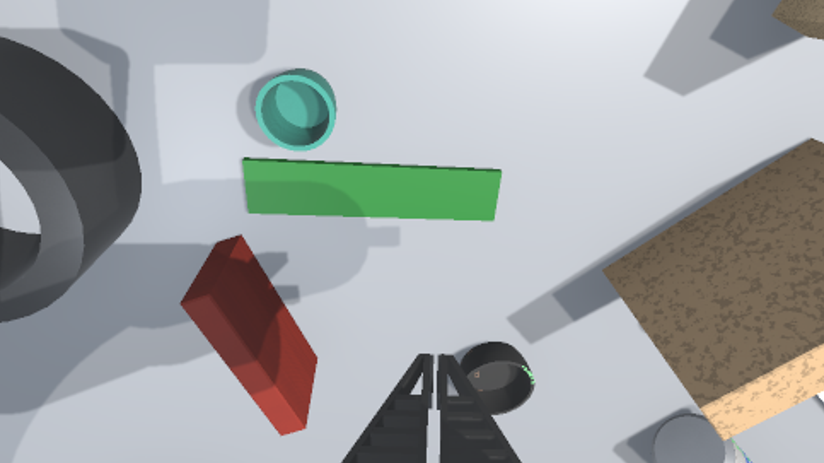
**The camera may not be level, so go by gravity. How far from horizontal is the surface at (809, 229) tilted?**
Approx. 90 degrees.

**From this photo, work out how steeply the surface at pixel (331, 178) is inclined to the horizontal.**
Approx. 0 degrees.

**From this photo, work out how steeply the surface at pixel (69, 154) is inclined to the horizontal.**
Approx. 90 degrees.

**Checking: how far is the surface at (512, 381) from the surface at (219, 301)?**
Approx. 185 millimeters.

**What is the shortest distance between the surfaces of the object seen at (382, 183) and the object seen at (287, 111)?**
Approx. 14 millimeters.

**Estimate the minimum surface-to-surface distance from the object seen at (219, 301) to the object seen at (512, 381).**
Approx. 83 millimeters.

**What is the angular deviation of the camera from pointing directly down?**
Approx. 30 degrees.

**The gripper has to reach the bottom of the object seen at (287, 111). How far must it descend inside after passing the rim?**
Approx. 20 millimeters.

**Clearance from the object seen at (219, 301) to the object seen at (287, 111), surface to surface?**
Approx. 61 millimeters.

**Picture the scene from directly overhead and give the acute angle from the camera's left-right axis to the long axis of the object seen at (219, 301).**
Approx. 71 degrees.

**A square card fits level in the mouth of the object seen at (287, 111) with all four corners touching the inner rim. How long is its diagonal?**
Approx. 26 millimeters.

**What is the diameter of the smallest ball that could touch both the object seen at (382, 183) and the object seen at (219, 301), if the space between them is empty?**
Approx. 14 millimeters.

